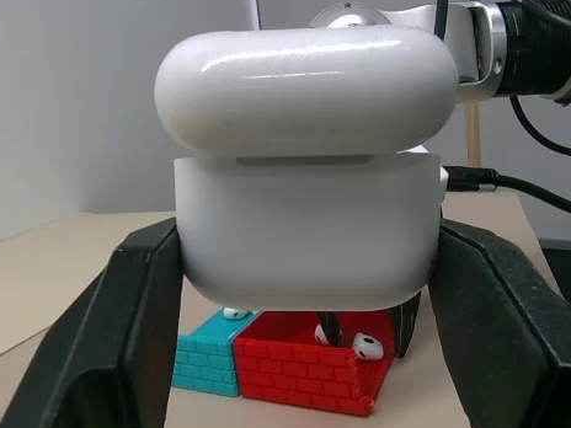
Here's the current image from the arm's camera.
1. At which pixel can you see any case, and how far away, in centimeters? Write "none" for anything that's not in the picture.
[304, 231], 8.8 centimeters
